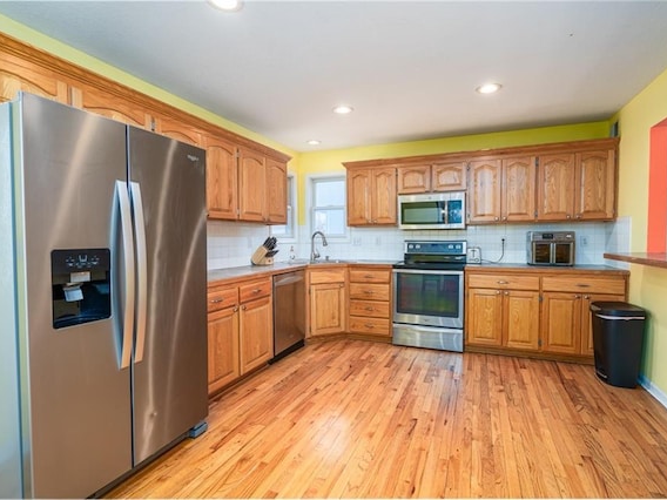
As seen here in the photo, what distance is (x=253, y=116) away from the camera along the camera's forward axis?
11.3ft

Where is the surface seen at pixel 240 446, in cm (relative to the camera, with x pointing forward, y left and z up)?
(200, 54, -114)

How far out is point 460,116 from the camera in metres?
3.36

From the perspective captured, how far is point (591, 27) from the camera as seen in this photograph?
189 centimetres

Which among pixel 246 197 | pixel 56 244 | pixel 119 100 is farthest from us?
pixel 246 197

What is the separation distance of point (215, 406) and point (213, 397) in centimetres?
13

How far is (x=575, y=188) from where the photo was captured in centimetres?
332

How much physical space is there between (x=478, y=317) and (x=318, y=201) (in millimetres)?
2645

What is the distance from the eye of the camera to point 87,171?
151cm

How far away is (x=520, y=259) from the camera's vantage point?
12.5 ft

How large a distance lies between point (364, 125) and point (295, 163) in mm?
1457

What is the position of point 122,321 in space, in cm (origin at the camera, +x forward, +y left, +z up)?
(163, 98, -33)

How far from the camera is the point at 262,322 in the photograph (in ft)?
10.2

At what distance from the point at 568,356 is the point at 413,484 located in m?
2.39

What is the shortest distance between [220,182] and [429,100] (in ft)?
6.48

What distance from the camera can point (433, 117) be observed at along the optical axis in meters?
3.40

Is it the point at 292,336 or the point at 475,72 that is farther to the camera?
the point at 292,336

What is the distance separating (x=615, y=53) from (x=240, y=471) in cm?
340

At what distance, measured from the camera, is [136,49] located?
2239 mm

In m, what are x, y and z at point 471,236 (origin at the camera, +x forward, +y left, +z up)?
(4.00, -1.67, 0.16)

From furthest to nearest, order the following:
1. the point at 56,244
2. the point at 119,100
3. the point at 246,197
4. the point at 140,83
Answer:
the point at 246,197 → the point at 140,83 → the point at 119,100 → the point at 56,244

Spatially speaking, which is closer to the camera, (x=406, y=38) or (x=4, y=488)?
(x=4, y=488)

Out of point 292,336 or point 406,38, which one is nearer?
point 406,38
